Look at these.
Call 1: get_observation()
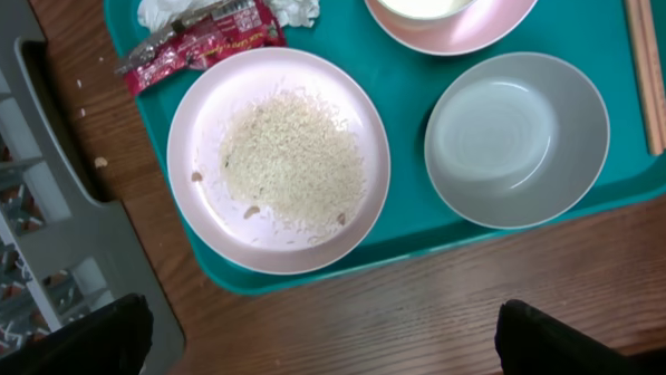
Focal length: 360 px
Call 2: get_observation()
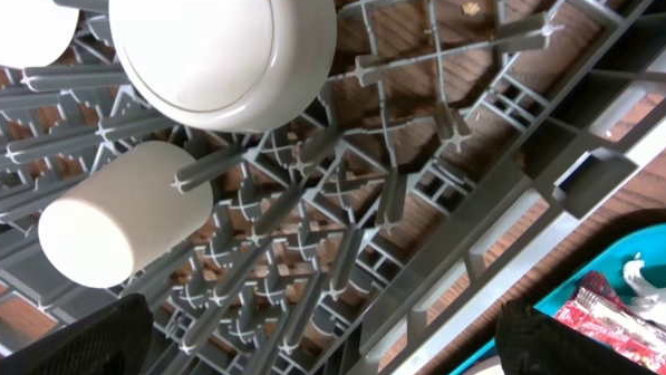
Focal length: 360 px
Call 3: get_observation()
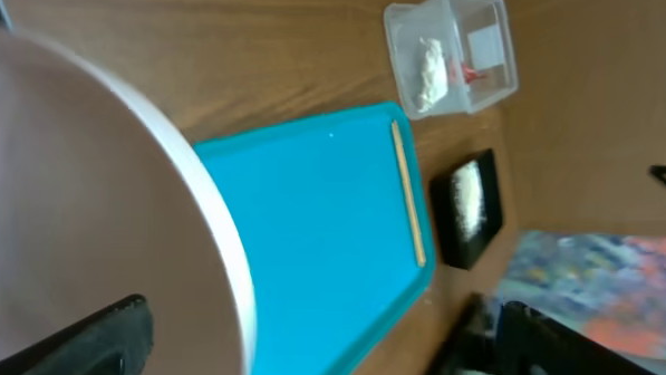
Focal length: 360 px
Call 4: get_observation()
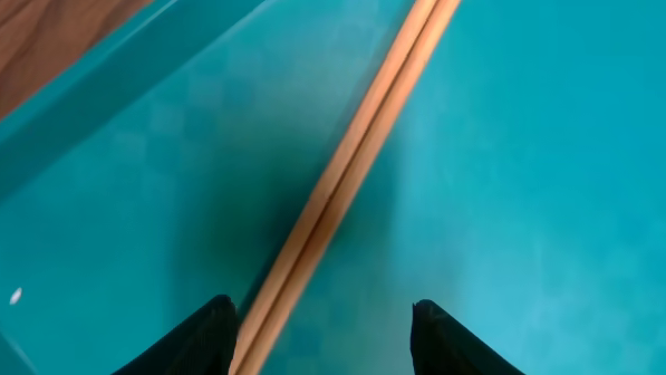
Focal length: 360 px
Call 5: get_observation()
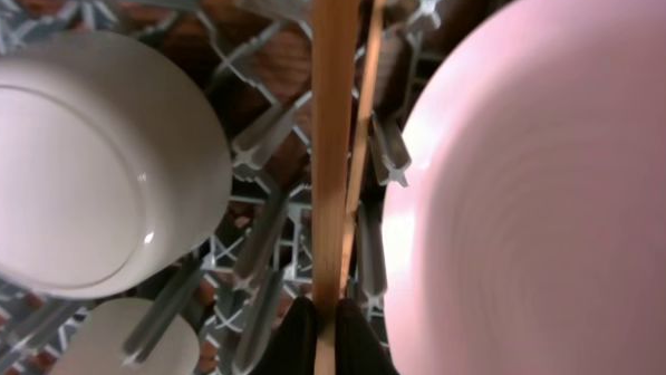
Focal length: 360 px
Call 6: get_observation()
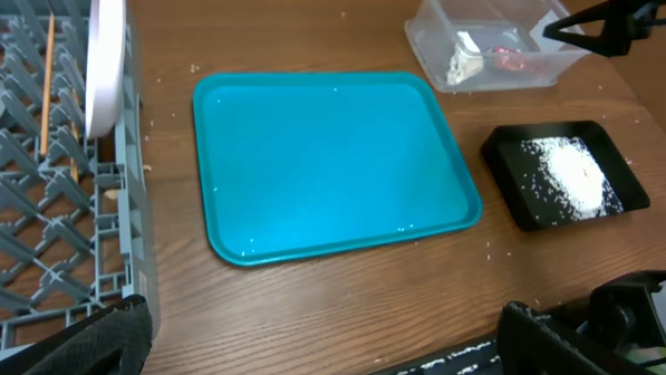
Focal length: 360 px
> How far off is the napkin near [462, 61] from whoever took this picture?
~614 millimeters
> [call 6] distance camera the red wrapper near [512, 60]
~652 millimeters
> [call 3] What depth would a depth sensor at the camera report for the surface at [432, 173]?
~668 millimeters
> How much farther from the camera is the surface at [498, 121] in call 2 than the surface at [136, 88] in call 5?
103 millimeters
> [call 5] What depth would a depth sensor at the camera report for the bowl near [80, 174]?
~128 millimeters
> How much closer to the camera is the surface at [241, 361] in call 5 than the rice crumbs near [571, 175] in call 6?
511 millimeters
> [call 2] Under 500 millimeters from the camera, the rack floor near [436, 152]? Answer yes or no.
Yes
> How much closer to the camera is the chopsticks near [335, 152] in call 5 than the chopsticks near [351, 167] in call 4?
65 millimeters
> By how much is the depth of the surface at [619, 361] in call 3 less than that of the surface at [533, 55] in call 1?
170 millimeters
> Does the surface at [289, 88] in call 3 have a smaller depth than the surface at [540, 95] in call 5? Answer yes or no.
No
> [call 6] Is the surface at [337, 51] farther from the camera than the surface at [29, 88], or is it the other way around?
The surface at [337, 51]
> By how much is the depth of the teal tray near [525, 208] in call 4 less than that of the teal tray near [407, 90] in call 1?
155 millimeters
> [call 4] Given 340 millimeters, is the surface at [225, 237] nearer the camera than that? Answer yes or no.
Yes
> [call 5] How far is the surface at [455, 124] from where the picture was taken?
~170 millimeters
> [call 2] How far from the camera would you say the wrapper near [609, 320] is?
~238 millimeters
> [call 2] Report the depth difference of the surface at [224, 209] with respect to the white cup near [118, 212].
~95 millimeters
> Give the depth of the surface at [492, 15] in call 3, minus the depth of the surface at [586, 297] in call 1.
422 millimeters
